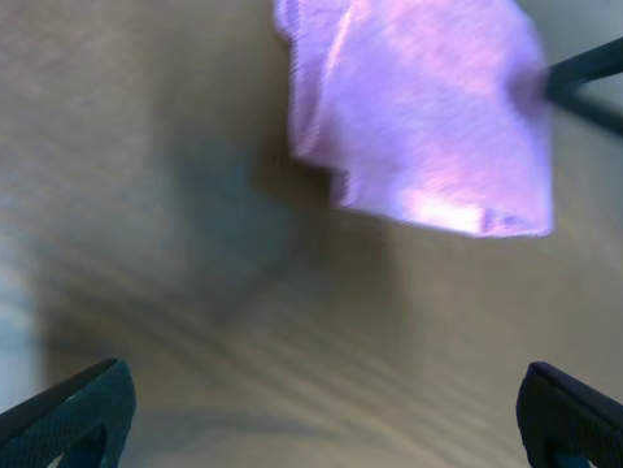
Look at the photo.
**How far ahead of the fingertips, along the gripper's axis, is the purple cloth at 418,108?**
14.3 centimeters or so.

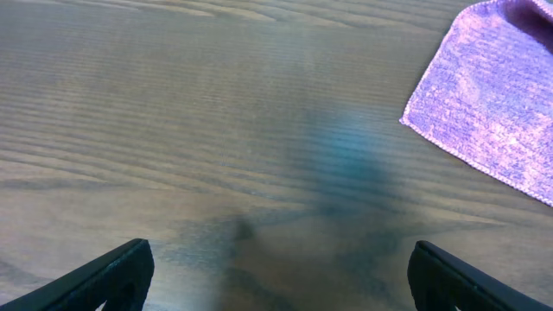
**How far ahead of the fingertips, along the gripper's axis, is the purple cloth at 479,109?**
14.3 centimeters or so.

